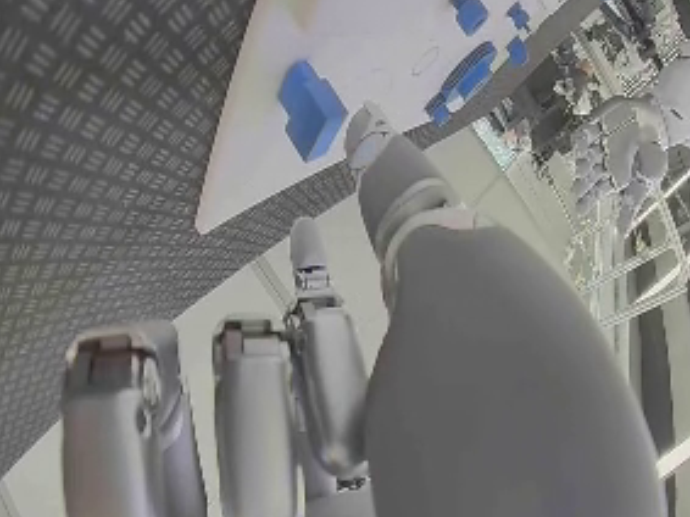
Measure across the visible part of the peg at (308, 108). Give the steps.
Real size ≈ 2.2 cm
Edge pixels: (285, 123), (335, 92)
Size in the image = √((335 − 285)² + (123 − 92)²) = 59 px
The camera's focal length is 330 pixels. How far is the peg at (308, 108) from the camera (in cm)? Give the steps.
Depth = focal length × real size / size in the image = 330 × 2.2 / 59 = 12.3 cm
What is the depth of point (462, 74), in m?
0.262
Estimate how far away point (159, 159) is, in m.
0.106
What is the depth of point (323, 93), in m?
0.116
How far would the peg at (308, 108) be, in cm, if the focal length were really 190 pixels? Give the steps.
Depth = focal length × real size / size in the image = 190 × 2.2 / 59 = 7.1 cm
